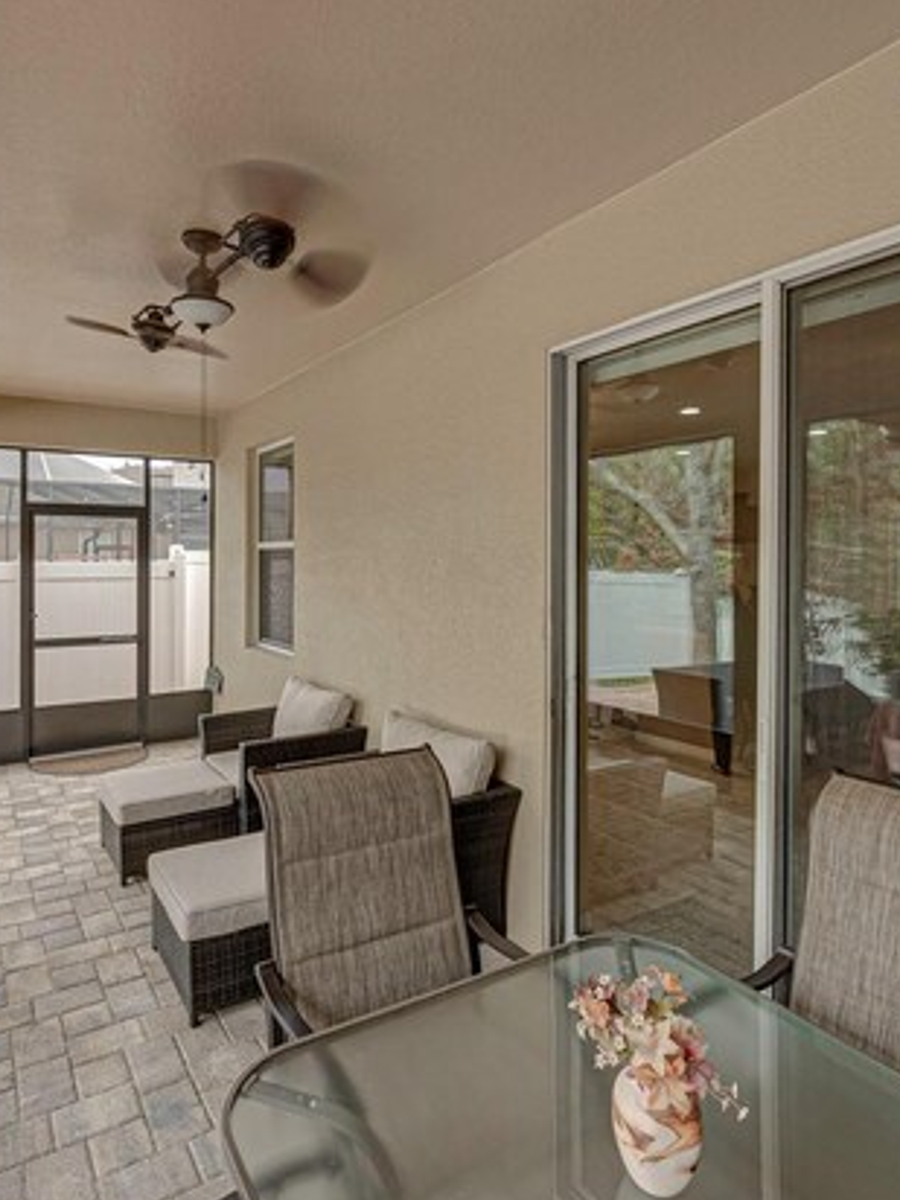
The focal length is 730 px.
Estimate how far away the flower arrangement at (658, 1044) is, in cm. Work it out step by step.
Endpoints: (656, 966), (737, 1121)
Actual span ≈ 26.1 cm
Apparent span = √((737 − 656)² + (1121 − 966)²) = 175 px
Depth = focal length × actual span ÷ apparent span = 730 × 26.1 ÷ 175 = 108.9 cm
